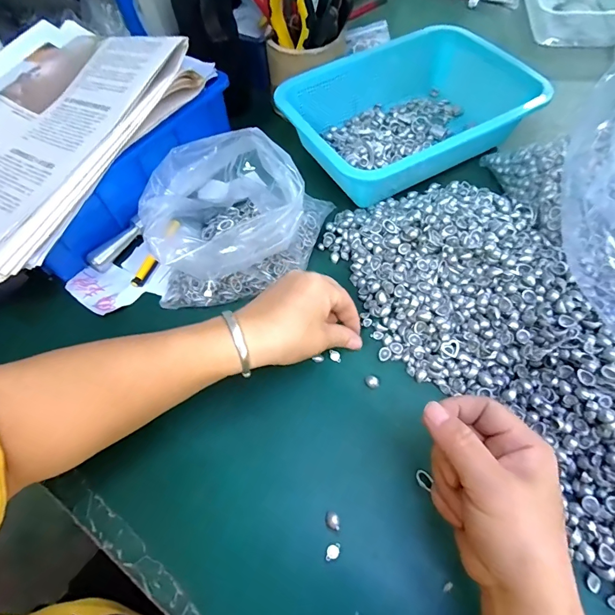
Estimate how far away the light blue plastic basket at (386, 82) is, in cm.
46.3
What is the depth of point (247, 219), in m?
0.326
